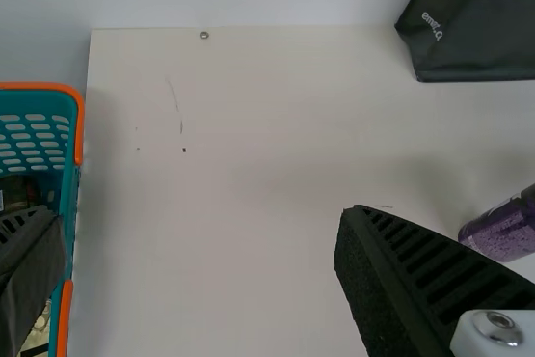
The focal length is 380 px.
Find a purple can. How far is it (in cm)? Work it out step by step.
Position in the image: (501, 234)
Endpoints: (493, 207), (521, 256)
Span in the image = √((521 - 493)² + (256 - 207)²) = 56 px
Actual span ≈ 5.5 cm
Depth = focal length · actual span / span in the image = 380 · 5.5 / 56 = 37.3 cm
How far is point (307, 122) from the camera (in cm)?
51.6
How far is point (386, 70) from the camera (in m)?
0.57
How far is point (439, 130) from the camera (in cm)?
52.6
